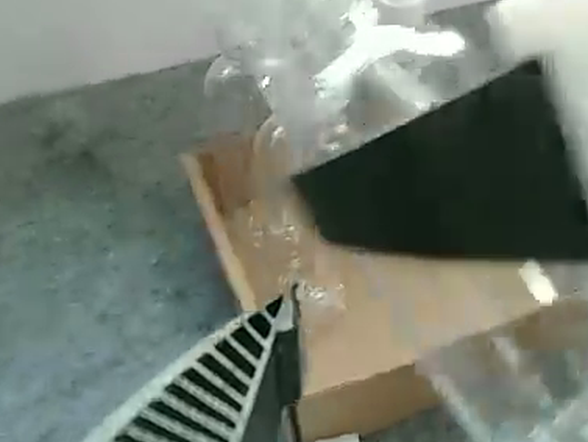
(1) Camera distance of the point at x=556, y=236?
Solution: 81 mm
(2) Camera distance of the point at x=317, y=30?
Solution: 129 mm
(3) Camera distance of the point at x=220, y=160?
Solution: 345 mm
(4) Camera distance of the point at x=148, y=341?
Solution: 308 mm
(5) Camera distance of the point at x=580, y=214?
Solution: 77 mm
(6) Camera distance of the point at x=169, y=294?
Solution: 326 mm
